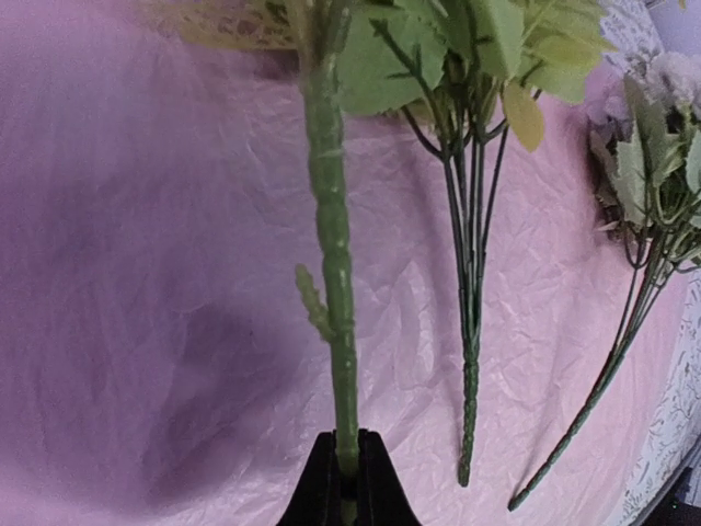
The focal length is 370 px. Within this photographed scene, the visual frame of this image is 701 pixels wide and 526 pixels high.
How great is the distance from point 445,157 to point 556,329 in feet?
0.419

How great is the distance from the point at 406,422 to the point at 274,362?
0.061 metres

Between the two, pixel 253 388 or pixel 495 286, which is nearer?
pixel 253 388

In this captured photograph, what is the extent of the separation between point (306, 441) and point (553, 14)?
16.1 centimetres

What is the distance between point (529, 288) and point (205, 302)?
0.151 metres

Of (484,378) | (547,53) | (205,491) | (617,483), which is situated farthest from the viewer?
(617,483)

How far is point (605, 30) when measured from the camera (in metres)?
0.266

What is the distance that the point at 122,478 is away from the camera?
97 mm

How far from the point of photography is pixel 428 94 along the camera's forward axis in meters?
0.095

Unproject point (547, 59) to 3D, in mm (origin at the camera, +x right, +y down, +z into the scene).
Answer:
(58, -58, 88)

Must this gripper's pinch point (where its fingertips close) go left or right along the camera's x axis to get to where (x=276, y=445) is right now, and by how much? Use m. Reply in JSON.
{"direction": "left", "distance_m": 0.025}

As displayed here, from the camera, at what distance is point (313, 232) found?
5.19 inches

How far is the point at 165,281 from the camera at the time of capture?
4.36 inches

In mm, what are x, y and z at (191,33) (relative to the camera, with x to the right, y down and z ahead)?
(-61, -87, 119)

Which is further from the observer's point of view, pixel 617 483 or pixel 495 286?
pixel 617 483

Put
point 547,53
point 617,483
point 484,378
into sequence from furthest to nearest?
1. point 617,483
2. point 484,378
3. point 547,53

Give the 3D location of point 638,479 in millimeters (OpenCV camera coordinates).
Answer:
(279, 213, 239)

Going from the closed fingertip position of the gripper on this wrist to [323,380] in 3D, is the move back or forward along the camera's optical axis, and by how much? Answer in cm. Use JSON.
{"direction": "forward", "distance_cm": 3.5}

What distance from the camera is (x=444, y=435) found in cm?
14.8

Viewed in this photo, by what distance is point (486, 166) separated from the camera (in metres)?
0.165

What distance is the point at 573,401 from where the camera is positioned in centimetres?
18.8

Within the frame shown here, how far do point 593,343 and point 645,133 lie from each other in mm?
132

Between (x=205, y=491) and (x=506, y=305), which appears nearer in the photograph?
(x=205, y=491)

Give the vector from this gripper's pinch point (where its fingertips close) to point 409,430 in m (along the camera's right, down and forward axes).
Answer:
(0.025, 0.019, 0.048)

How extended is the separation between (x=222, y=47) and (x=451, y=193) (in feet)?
0.338

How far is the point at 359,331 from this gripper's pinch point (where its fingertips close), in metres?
0.049

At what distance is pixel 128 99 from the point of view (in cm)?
10.9
